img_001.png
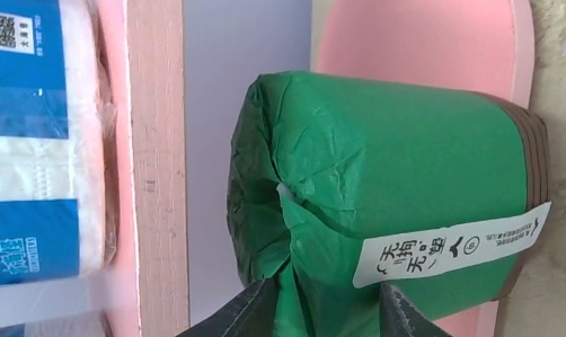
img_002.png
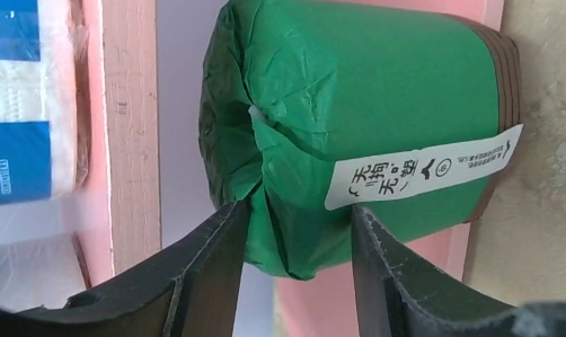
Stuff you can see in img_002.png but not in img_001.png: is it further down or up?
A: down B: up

A

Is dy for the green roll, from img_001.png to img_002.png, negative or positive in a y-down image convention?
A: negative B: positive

A

